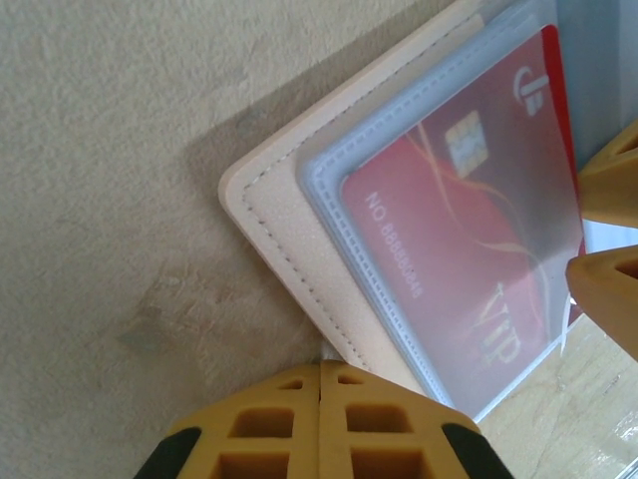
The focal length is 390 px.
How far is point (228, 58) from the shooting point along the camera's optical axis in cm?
6.0

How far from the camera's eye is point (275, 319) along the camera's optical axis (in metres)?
0.08

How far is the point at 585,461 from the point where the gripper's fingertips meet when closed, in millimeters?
184

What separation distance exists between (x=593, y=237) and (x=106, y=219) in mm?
117

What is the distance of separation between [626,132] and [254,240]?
95 mm

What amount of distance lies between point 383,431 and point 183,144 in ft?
0.21

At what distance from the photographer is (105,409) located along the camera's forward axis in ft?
0.24

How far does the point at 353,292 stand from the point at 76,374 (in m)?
0.05

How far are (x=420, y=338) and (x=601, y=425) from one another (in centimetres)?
16.1

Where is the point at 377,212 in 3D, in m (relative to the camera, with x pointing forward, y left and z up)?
(0.070, -0.011, 0.004)

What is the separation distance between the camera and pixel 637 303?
69mm

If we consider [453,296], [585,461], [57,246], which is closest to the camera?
[57,246]

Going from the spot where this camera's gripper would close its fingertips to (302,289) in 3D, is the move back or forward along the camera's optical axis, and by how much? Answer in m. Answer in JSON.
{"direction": "back", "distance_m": 0.021}

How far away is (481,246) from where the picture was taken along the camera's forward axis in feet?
0.28

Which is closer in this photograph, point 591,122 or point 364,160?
point 364,160

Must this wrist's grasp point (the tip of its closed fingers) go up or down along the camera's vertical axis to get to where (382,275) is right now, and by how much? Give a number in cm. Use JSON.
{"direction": "up", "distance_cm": 2.7}

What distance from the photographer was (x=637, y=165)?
8.6cm

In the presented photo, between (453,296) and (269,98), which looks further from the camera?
(453,296)

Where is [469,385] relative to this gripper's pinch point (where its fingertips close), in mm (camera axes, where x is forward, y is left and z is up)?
(9, -40, -5)

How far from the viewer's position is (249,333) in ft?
0.27

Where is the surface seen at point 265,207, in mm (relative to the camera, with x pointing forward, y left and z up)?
(64, 8, 5)

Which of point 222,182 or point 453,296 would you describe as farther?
point 453,296

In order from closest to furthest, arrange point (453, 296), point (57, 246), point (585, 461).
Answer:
point (57, 246) < point (453, 296) < point (585, 461)

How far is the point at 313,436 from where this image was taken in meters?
0.06

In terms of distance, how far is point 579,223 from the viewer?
9.9 cm

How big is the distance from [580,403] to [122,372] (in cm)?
18.1

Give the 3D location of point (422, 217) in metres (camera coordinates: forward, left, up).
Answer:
(0.075, -0.021, 0.004)
